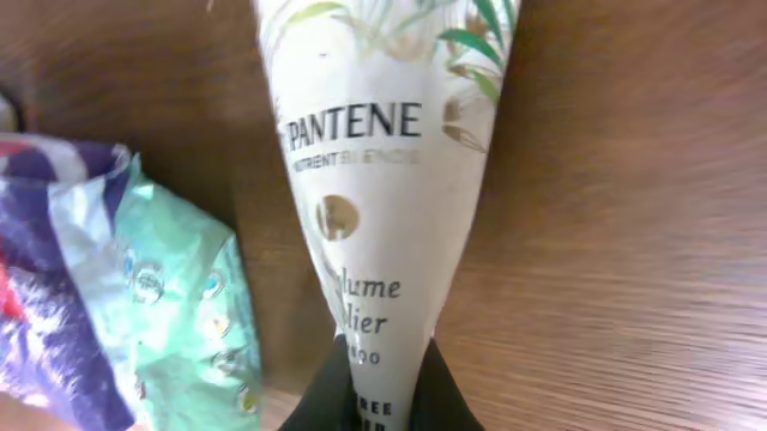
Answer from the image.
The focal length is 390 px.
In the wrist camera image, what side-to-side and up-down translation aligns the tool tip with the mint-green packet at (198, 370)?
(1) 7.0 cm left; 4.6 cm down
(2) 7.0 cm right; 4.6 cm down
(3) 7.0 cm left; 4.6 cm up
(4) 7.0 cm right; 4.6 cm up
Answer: (1) 7.0 cm left; 4.6 cm down
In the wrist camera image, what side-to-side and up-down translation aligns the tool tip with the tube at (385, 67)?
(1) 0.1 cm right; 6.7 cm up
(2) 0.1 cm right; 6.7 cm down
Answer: (1) 0.1 cm right; 6.7 cm up
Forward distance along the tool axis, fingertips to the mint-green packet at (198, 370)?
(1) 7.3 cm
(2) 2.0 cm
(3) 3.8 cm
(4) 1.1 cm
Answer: (3) 3.8 cm
